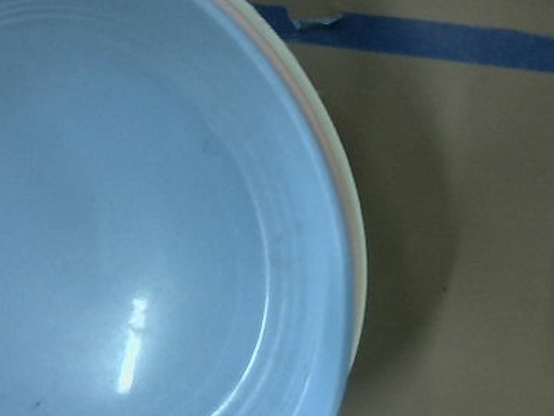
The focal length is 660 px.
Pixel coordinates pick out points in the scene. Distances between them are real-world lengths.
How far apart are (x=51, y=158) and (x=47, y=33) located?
0.042m

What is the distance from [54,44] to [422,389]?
162mm

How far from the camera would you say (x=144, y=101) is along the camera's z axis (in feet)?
0.684

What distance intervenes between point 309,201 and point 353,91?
36mm

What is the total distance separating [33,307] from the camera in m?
0.238

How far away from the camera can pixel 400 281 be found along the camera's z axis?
0.208 meters

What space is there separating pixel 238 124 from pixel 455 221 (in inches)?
2.77

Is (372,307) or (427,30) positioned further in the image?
(372,307)

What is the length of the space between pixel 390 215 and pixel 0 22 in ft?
0.447

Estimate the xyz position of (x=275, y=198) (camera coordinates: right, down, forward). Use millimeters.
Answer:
(0, -3, 200)

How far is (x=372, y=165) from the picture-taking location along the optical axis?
201 millimetres

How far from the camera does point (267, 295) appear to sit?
0.687 feet

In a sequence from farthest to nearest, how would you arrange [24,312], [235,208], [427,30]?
1. [24,312]
2. [235,208]
3. [427,30]

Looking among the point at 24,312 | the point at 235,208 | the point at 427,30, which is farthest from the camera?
the point at 24,312

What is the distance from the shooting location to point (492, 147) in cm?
19.0

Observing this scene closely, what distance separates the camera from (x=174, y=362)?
0.228 meters

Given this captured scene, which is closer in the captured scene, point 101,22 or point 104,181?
point 101,22

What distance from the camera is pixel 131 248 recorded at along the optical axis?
0.226 m

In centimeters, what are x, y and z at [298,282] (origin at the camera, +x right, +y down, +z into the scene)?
(0.6, 2.3, 19.9)

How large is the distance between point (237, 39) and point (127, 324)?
111 mm

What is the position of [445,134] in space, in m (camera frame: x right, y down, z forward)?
(0.048, -0.021, 0.192)

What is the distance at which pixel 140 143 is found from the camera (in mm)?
214

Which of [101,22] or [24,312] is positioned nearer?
[101,22]
